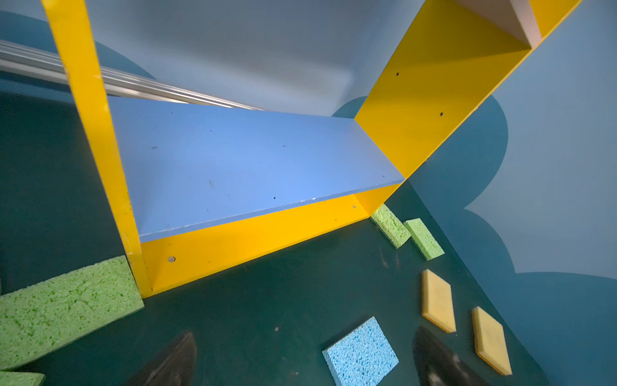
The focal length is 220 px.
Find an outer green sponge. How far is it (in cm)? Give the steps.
Location: (54, 311)
Edges: (49, 279), (73, 340)
Span in the image = √((73 − 49)² + (340 − 279)²) = 66 px
Actual span ≈ 7.2 cm
Distance = focal length × actual span / span in the image = 220 × 7.2 / 66 = 24.0 cm
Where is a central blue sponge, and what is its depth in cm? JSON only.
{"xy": [361, 358], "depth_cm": 34.3}
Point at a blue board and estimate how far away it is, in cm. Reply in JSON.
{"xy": [217, 165], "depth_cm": 27.2}
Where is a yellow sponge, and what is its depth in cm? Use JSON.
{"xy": [438, 310], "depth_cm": 46.8}
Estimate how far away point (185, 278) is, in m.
0.309
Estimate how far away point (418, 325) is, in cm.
45.1
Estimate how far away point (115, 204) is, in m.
0.154
